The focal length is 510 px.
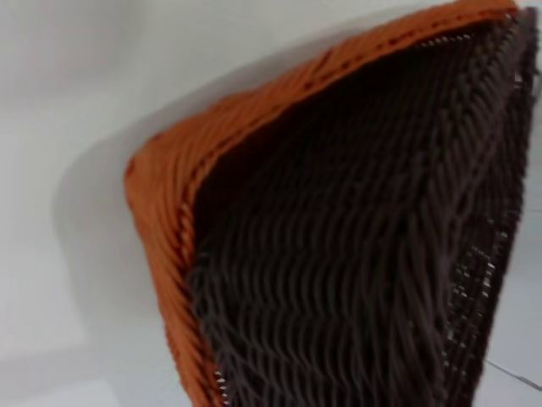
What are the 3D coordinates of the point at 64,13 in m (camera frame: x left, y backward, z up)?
(0.093, -0.228, 0.084)

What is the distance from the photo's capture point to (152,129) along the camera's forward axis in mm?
278

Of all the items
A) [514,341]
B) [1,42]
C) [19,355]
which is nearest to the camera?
[1,42]

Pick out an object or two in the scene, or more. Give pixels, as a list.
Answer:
- brown basket (356, 254)

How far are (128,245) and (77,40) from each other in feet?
0.372

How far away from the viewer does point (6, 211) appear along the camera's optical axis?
242mm

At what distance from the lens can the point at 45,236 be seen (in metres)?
0.258

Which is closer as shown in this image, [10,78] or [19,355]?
[10,78]

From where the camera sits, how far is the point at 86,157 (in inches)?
10.17

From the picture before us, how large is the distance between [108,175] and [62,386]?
0.128 m

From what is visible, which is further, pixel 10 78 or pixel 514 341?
pixel 514 341

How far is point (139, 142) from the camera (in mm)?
275

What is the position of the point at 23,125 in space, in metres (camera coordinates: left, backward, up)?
(0.114, -0.234, 0.036)

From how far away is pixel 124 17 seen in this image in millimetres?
246

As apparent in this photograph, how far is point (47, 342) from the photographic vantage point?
0.918ft

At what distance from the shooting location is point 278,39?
31.8 cm

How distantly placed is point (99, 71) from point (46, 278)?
0.109 m

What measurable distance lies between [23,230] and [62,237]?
0.020 metres
